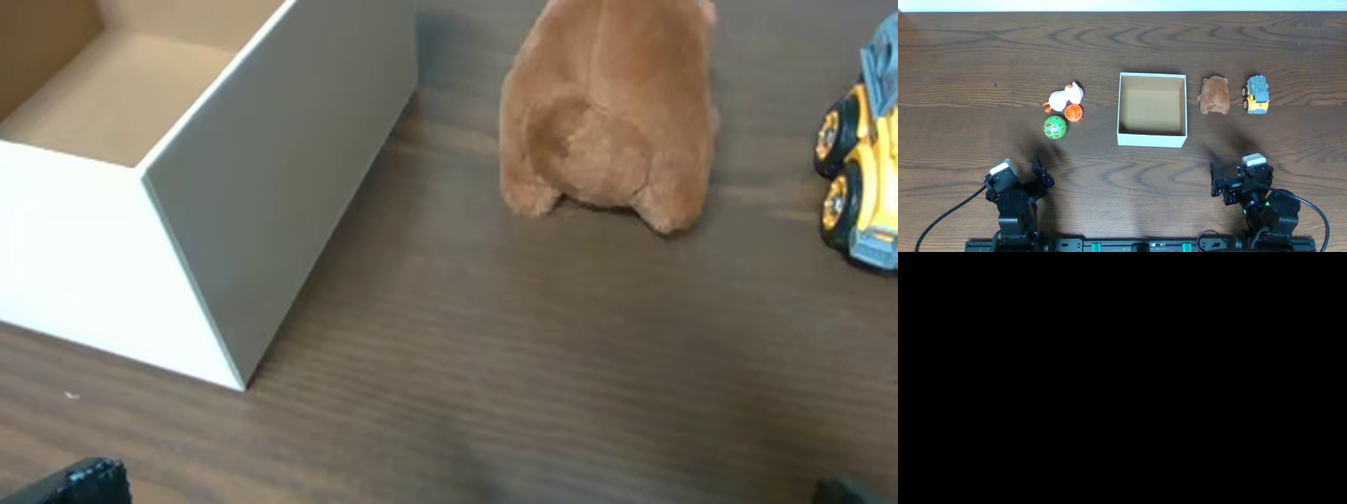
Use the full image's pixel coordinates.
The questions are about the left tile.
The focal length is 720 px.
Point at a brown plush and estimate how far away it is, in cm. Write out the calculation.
Pixel: (613, 87)
Opposite edges: (509, 70), (712, 98)
Size in pixels = √((712 - 509)² + (98 - 70)²) = 205 px
Physical size ≈ 7.5 cm
Depth = focal length · physical size / size in pixels = 720 · 7.5 / 205 = 26.3 cm
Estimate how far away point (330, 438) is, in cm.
23.6
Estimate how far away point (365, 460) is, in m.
0.23
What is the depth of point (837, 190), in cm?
28.4
